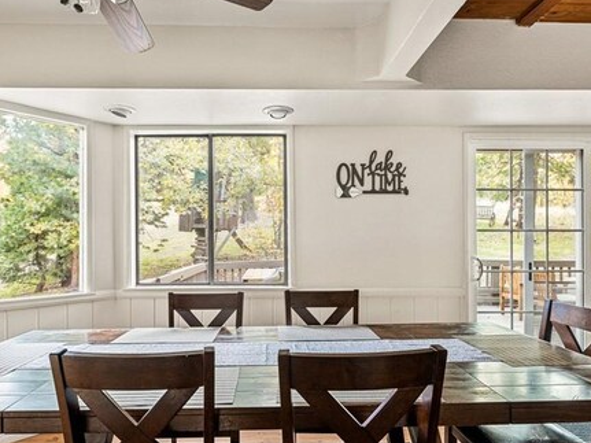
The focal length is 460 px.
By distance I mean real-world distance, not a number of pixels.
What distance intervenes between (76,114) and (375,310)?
8.75 ft

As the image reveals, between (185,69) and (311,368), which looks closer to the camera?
(311,368)

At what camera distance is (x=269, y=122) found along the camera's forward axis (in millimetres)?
3545

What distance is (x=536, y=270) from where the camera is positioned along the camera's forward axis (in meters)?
3.80

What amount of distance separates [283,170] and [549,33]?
1944 mm

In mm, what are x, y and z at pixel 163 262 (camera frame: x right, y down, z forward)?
(-1070, 335, 3680)

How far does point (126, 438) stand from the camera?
124 centimetres

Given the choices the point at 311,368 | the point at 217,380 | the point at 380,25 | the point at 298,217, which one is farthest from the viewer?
the point at 298,217

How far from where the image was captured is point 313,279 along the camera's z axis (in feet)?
11.9

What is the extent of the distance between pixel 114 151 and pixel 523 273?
341 centimetres

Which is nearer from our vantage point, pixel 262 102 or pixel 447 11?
pixel 447 11

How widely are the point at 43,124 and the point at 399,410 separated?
3.09 metres

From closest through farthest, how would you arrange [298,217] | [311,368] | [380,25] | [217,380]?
[311,368]
[217,380]
[380,25]
[298,217]

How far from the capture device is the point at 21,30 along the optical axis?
253 cm

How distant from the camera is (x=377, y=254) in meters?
3.67

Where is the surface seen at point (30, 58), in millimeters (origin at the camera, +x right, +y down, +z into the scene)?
(-1497, -921, 2551)

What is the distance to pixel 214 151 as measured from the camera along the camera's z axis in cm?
370

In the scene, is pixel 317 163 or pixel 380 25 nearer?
pixel 380 25

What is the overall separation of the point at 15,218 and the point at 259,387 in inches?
96.2

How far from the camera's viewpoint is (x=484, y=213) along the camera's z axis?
3.79 meters

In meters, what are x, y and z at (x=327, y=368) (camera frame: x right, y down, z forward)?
(0.08, 0.38, 1.20)

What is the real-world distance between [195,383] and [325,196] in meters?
2.57

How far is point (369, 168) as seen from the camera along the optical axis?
367 centimetres
